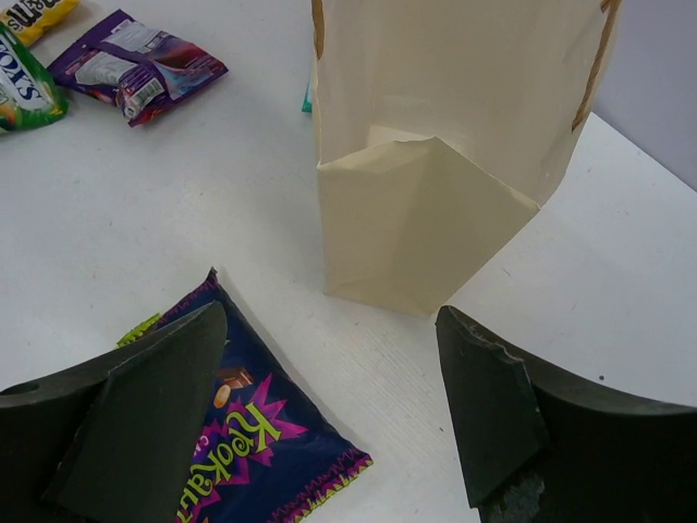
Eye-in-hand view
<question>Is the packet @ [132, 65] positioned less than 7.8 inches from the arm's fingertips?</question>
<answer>No.</answer>
